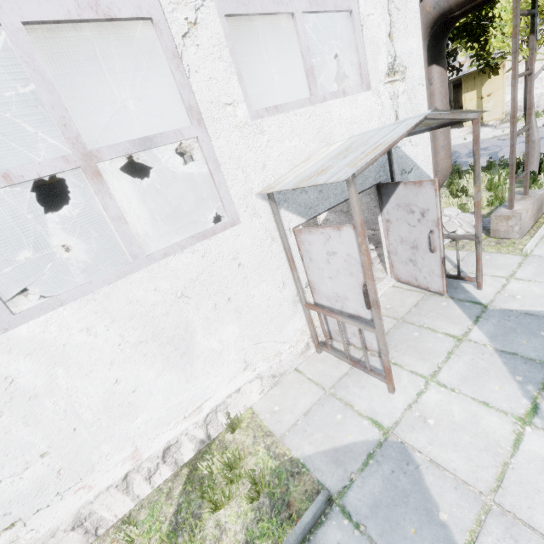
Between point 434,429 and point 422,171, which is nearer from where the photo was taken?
point 434,429

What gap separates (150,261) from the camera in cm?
319

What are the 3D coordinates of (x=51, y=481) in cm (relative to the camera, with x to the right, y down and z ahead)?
(-237, 225, 292)

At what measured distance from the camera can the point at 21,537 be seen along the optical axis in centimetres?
284

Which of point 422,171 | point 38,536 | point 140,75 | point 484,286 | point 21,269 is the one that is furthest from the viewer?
point 21,269

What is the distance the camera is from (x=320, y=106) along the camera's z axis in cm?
425

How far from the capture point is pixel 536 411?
303 centimetres

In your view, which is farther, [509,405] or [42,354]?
[509,405]

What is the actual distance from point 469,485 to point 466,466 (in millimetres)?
184

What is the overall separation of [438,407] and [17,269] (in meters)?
16.1

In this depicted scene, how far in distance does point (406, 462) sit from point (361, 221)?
8.78 ft

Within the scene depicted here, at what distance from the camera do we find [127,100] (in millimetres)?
10695

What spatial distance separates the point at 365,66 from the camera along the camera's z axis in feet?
15.5

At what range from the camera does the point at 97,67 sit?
7547 mm

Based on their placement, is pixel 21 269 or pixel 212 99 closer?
pixel 212 99

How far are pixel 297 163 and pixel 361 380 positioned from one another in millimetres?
3433

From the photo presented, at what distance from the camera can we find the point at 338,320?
3.98m

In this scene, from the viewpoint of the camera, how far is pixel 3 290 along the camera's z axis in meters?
7.34

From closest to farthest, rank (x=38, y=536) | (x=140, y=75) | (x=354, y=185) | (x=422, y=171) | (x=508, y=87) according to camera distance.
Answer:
(x=354, y=185), (x=38, y=536), (x=422, y=171), (x=140, y=75), (x=508, y=87)

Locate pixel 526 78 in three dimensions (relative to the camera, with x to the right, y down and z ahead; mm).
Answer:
(7992, -6071, 8539)

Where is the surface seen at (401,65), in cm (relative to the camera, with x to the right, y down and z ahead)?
(248, -395, 521)

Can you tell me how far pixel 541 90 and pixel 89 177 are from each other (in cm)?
2938

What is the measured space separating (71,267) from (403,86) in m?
18.5
